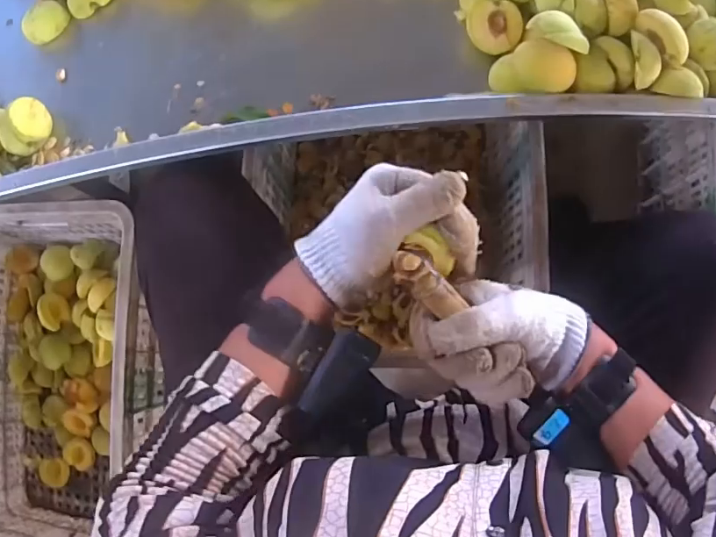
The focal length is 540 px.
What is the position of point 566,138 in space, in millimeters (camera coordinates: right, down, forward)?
(394, -250, 949)

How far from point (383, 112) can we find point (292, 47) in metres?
0.153

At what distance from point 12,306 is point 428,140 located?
2.486 ft

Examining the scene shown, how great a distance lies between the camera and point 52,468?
0.794m

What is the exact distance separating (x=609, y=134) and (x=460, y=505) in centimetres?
82.5

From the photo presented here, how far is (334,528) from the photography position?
0.887 feet

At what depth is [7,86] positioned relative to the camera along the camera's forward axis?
1.754 ft

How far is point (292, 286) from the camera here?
383 mm

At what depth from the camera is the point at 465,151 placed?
865mm

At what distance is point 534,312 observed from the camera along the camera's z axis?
1.200ft

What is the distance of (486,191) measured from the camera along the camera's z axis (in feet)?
2.652

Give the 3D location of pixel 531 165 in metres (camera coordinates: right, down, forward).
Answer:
(0.210, -0.126, 0.626)

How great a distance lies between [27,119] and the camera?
47.3 cm

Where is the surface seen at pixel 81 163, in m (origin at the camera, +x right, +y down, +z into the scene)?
(-0.262, -0.105, 0.461)

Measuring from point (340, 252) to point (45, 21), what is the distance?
475mm

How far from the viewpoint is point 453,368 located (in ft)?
1.197
